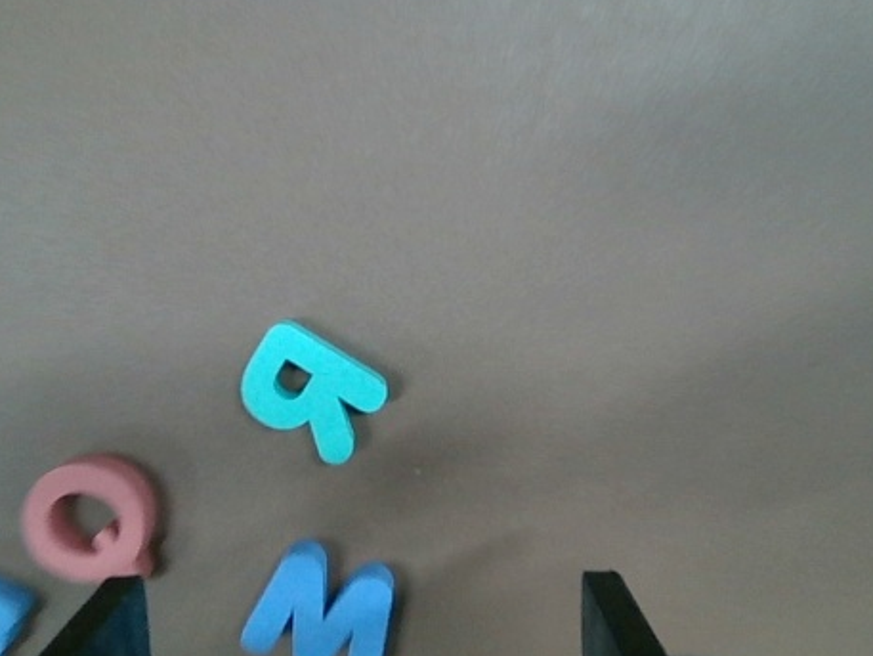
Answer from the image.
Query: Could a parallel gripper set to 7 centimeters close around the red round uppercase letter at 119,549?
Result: yes
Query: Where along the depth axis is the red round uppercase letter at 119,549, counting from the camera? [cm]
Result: The red round uppercase letter at 119,549 appears at a camera distance of 19.1 centimeters.
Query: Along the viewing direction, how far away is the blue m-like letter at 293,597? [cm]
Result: The blue m-like letter at 293,597 appears at a camera distance of 18.9 centimeters.
